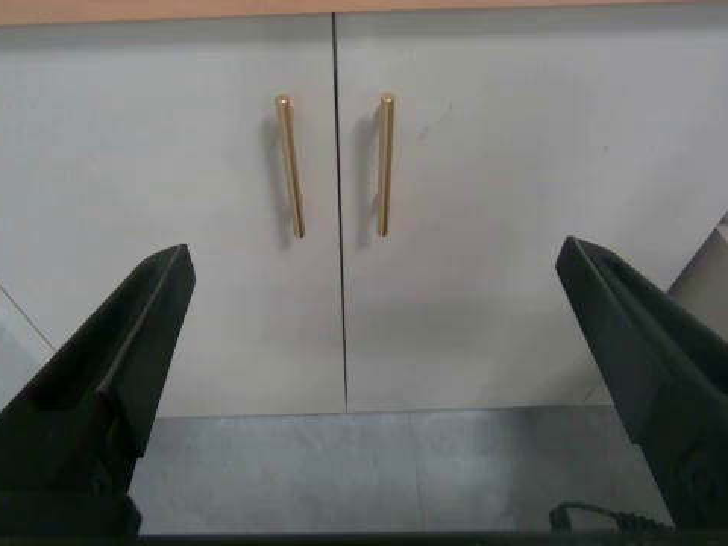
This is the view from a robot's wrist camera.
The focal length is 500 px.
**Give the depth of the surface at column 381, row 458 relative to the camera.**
About 85.4cm.

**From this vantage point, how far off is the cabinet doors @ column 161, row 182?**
Looks like 43.1cm.

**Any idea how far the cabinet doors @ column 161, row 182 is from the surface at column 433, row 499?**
Best guess: 66.6cm.

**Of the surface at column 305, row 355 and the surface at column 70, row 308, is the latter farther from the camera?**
No.

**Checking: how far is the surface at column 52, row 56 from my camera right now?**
Maybe 33.8cm.

